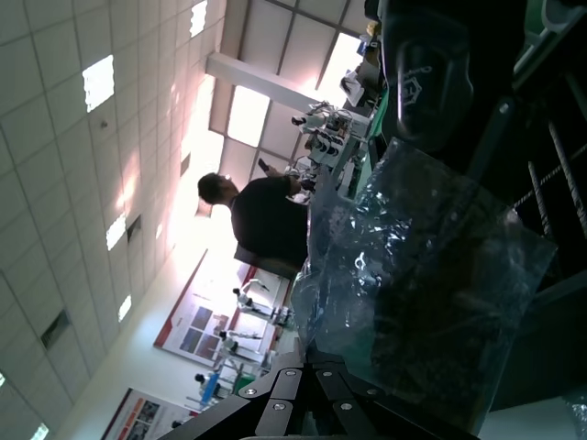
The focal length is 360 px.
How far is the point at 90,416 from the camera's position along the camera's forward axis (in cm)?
588.2

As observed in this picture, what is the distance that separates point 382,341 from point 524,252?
0.274ft

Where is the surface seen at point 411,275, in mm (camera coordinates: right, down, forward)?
(58, 28, 174)

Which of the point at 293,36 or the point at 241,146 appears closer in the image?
the point at 293,36

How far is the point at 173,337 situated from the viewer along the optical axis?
6.809m

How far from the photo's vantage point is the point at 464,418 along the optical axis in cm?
16.4

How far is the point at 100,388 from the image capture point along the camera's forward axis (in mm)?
6154

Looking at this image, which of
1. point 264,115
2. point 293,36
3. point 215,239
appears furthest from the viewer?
point 215,239

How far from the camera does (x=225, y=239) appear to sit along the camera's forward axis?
8.261 m

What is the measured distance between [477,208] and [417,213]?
0.029 metres

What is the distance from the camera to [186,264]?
26.116ft

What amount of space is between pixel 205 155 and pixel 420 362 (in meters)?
7.914

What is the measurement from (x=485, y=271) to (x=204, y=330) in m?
7.221

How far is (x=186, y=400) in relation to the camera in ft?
20.470

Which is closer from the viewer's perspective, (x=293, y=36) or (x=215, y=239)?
(x=293, y=36)

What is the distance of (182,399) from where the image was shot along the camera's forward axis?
6243mm

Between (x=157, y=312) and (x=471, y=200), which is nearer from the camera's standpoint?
(x=471, y=200)

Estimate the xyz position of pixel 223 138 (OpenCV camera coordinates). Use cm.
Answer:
(-143.2, -168.3, 761.1)

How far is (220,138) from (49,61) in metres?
4.811

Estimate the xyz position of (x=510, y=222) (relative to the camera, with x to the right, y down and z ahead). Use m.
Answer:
(0.110, 0.002, 0.179)

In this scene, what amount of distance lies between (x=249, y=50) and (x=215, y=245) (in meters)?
4.147

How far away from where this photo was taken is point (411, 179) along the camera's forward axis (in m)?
0.186

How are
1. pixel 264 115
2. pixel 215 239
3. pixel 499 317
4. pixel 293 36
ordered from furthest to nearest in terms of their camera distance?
pixel 215 239
pixel 264 115
pixel 293 36
pixel 499 317
